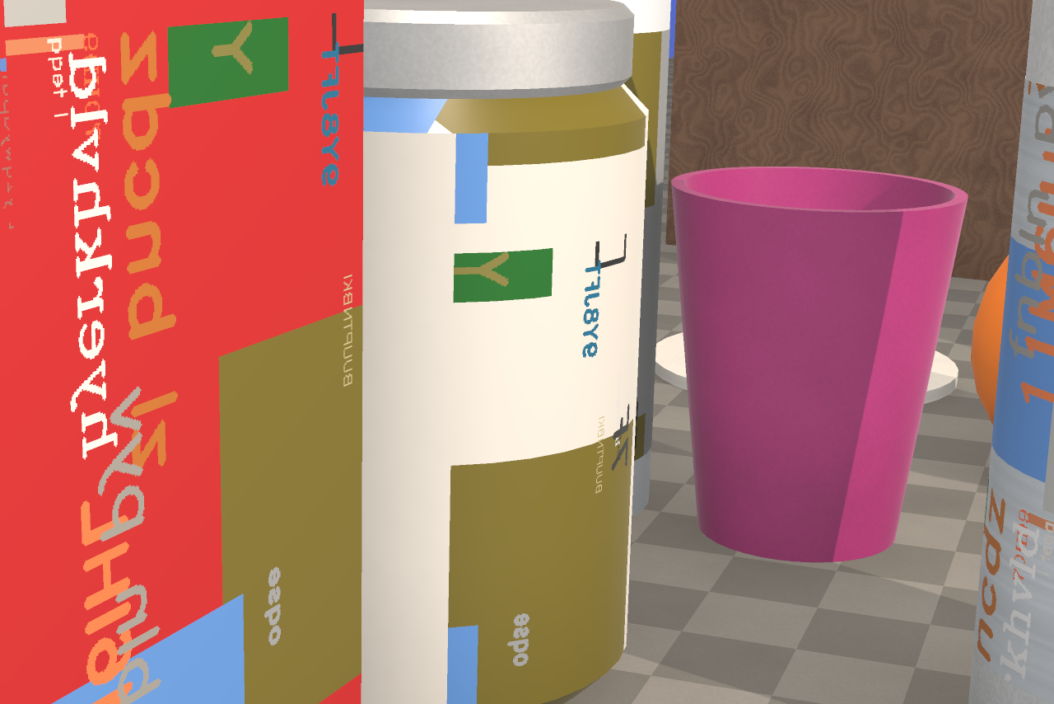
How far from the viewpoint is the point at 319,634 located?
281 mm

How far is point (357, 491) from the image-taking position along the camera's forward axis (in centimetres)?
28.7

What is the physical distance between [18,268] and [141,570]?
49 mm

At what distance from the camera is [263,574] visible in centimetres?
26.4

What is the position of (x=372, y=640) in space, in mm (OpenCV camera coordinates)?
(-28, 52, 327)

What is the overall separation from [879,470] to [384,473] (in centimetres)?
15.5

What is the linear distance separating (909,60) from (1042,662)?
483 millimetres

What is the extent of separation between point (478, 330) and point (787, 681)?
107 mm

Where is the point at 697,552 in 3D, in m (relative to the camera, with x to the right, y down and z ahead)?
(0.041, 0.049, 0.438)

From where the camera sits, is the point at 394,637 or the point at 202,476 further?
the point at 394,637

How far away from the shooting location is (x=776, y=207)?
1.332ft

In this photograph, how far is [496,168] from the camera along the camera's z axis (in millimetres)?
309

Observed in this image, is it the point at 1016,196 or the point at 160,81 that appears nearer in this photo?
the point at 160,81

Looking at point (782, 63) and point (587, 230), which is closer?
point (587, 230)

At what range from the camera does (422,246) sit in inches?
12.19

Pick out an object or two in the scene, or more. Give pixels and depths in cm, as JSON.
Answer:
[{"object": "cup", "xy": [809, 349], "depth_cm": 41.4}]

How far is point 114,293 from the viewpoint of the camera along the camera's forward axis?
22.4 centimetres

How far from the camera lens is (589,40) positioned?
0.319 metres
